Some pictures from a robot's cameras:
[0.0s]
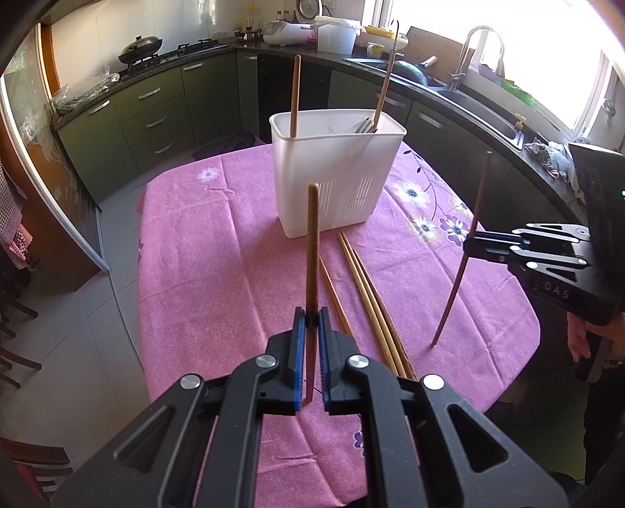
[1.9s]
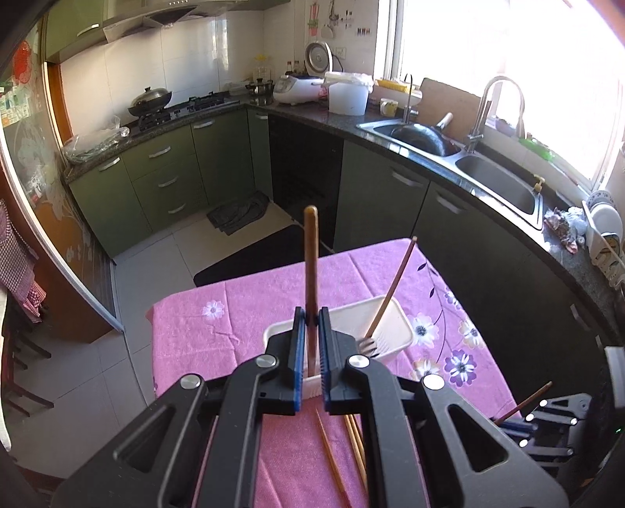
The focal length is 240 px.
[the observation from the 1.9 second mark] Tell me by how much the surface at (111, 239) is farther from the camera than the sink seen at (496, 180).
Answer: 45.9 cm
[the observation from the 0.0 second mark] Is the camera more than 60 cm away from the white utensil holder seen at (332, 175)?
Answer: No
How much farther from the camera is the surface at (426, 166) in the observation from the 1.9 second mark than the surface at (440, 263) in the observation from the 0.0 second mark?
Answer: 33.5 cm
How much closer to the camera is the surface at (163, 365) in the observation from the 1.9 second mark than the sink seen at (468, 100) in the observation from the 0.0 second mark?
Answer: 43.1 cm
